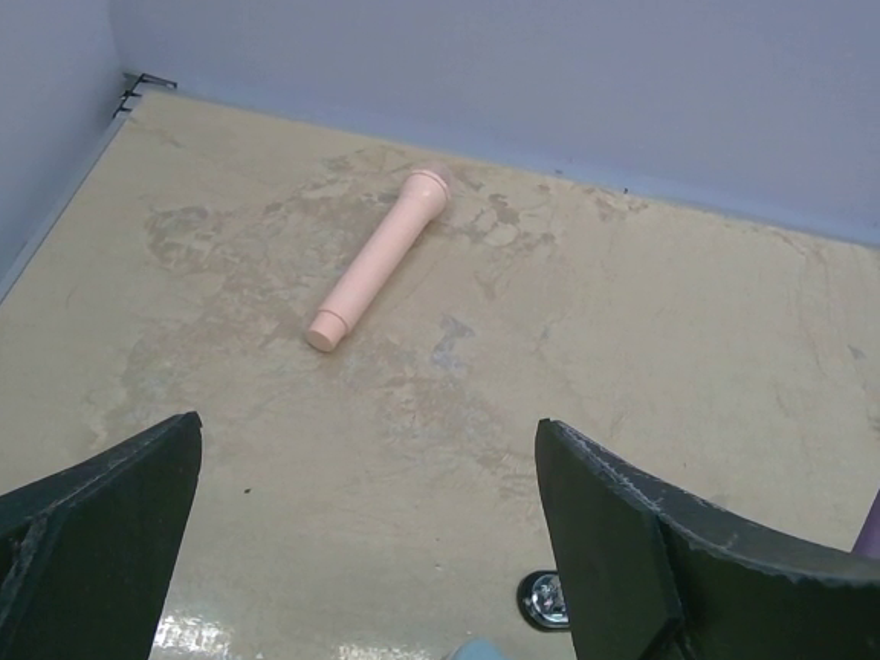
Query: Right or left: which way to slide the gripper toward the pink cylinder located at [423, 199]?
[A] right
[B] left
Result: [A]
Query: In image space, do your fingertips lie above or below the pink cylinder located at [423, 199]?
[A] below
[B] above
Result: [A]
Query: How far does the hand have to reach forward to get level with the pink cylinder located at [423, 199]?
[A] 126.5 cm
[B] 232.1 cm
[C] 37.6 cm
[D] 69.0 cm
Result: [C]
